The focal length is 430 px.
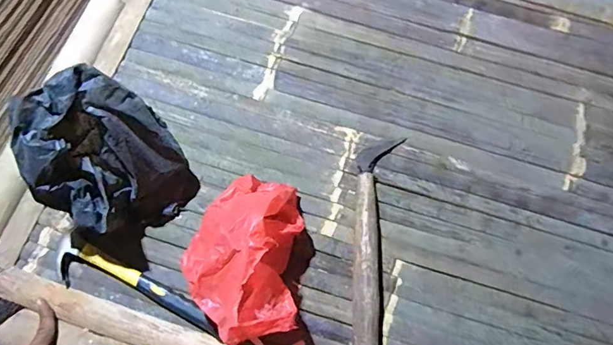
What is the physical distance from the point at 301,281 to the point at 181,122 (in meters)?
0.315

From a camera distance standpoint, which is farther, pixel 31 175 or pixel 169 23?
pixel 169 23

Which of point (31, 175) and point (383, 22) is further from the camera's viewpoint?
point (383, 22)

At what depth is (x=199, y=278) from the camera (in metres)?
0.511

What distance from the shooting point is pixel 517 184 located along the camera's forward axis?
709mm

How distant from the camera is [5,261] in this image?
0.574 metres

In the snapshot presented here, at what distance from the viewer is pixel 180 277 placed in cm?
60.8

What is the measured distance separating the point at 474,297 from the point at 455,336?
0.202 feet

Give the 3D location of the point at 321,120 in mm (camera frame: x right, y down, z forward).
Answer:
(23, -84, 714)

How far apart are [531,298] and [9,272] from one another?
742 mm

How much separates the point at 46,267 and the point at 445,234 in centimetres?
59.0

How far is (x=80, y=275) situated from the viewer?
589 millimetres

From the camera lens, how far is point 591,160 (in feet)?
2.399

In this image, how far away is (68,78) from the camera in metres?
0.463

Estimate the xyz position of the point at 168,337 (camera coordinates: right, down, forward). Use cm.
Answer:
(-18.8, 22.4, 55.7)

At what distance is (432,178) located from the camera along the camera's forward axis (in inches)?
27.27

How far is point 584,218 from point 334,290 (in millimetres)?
401

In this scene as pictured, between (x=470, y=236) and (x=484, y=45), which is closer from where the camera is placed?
(x=470, y=236)

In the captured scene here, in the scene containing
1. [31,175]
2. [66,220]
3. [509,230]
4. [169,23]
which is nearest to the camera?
[31,175]

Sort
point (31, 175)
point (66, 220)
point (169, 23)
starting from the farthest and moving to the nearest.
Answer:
point (169, 23) → point (66, 220) → point (31, 175)

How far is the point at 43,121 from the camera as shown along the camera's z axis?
0.468 metres

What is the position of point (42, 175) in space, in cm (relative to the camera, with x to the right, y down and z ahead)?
(-31.0, 0.4, 47.7)

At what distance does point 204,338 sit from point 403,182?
378mm
